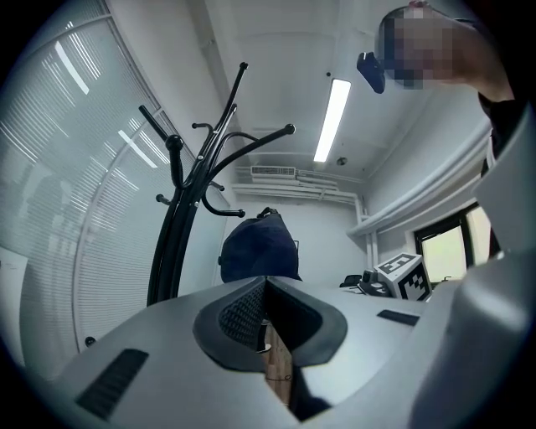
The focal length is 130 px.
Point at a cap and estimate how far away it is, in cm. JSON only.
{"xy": [260, 247], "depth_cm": 16.2}
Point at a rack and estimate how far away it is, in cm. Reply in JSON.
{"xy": [181, 220], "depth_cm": 18.4}
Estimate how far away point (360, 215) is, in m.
2.13
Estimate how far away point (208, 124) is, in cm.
32.6
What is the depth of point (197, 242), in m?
1.71
